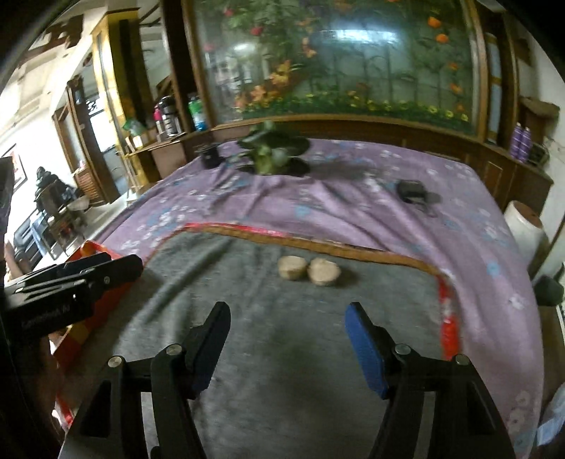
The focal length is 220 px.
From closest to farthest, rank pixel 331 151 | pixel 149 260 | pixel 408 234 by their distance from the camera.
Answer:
1. pixel 408 234
2. pixel 149 260
3. pixel 331 151

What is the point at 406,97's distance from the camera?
0.864 m

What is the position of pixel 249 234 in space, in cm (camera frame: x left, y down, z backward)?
(4.8, -2.2, -28.7)

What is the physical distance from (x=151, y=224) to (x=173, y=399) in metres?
0.422

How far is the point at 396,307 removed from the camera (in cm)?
18.4

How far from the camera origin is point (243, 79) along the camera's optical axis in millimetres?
1084

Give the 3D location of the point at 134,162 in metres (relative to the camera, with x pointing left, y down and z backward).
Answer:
(1.547, -0.907, -1.699)

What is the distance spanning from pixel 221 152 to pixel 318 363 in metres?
0.671

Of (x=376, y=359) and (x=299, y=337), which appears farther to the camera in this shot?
(x=299, y=337)

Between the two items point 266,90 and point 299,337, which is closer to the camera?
point 299,337

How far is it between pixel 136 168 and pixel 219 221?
2174 mm

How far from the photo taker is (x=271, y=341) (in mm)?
183

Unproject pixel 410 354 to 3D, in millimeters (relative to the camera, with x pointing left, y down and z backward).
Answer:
(-49, 40, -68)

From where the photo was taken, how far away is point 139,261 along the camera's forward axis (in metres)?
0.138

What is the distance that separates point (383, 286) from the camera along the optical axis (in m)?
0.203

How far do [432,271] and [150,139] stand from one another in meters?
2.256

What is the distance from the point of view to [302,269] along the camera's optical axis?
0.223 meters

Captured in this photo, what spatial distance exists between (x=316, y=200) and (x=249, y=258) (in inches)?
6.13

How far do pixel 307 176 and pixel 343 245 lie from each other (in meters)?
0.191

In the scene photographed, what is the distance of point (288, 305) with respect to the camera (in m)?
0.208

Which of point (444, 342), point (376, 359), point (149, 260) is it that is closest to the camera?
point (376, 359)

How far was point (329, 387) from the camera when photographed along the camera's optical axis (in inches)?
5.69

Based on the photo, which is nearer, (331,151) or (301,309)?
(301,309)
